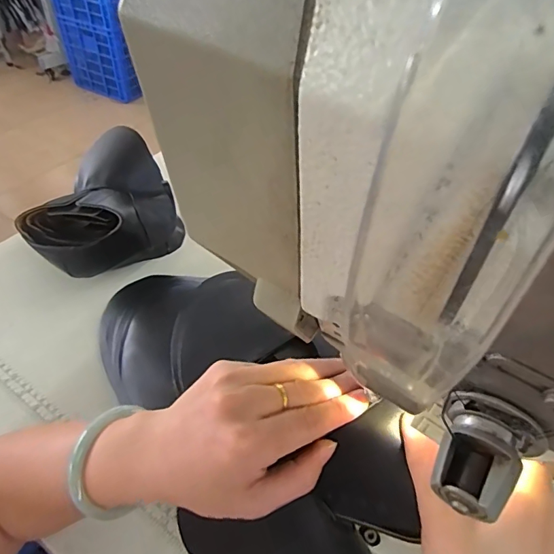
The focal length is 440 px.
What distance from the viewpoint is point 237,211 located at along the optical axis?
0.156m

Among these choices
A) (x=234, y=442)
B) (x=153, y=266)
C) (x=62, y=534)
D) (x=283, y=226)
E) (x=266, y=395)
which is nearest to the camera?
(x=283, y=226)

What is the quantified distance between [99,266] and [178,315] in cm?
13.4

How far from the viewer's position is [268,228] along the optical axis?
150 mm

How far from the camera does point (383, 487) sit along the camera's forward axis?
259 mm

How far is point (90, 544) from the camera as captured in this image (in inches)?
14.88

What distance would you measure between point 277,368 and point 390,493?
3.74 inches

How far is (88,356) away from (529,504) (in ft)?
1.432

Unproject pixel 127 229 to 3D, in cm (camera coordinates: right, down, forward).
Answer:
(-17.8, -5.7, 52.6)

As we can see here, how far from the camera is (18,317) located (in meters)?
0.532

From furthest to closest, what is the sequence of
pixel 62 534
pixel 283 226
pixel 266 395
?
pixel 62 534 → pixel 266 395 → pixel 283 226

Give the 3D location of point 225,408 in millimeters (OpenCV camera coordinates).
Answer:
(-27, 68, 231)

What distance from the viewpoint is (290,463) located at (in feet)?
0.830

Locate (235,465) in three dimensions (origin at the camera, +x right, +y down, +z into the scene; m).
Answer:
(-0.021, 0.095, 0.227)

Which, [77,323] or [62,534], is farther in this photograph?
[77,323]

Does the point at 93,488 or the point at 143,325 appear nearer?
the point at 93,488

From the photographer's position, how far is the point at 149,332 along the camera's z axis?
46.4 cm

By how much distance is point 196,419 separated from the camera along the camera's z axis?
0.241 metres

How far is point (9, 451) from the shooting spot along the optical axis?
1.068 ft

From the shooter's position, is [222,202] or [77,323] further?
[77,323]

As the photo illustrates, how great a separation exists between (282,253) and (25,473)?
0.269m

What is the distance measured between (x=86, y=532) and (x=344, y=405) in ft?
0.891

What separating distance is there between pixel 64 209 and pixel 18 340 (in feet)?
0.519
